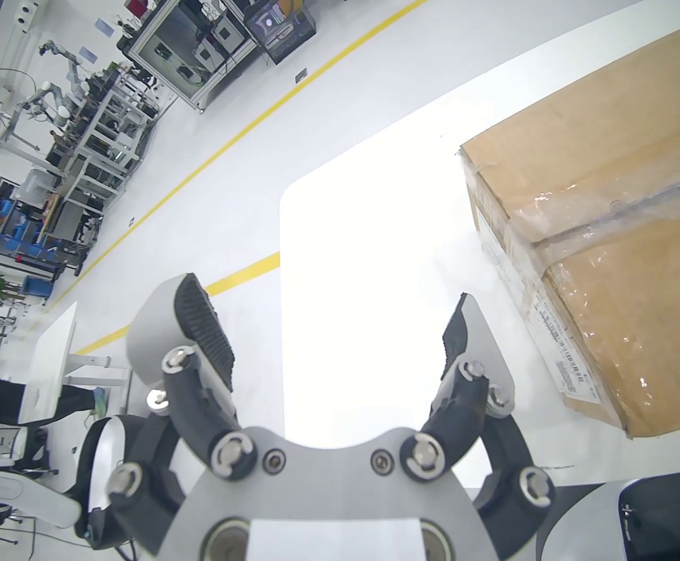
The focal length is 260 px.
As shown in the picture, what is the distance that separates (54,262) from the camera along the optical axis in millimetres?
4049

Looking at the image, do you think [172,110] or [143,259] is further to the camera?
[172,110]

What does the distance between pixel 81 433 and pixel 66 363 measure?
5.488 ft

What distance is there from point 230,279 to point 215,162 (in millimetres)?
1338

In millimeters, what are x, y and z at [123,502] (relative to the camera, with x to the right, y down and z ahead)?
(-56, 59, 61)

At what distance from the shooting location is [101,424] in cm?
139.3

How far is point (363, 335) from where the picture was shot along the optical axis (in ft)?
1.30

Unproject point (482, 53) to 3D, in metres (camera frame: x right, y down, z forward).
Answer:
(0.737, -1.128, 1.150)

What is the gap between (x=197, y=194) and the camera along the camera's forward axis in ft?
7.55

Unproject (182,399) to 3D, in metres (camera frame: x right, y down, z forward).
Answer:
(-0.042, 0.032, 0.069)

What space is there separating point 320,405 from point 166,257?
2420mm

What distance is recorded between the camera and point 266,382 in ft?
4.08

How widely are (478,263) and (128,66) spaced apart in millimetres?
6833

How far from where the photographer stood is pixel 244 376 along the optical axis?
1.33 meters

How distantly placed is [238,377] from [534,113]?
1.48m

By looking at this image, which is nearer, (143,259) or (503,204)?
(503,204)

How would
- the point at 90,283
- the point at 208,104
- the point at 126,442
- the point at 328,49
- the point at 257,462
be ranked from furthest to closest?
the point at 90,283
the point at 208,104
the point at 328,49
the point at 126,442
the point at 257,462

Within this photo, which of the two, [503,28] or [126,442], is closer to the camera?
[503,28]

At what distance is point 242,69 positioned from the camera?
272.2cm

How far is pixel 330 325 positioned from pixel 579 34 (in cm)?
62.3

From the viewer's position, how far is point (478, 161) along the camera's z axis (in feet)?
0.69

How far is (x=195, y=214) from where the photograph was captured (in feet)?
7.22

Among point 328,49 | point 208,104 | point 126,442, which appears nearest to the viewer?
point 126,442
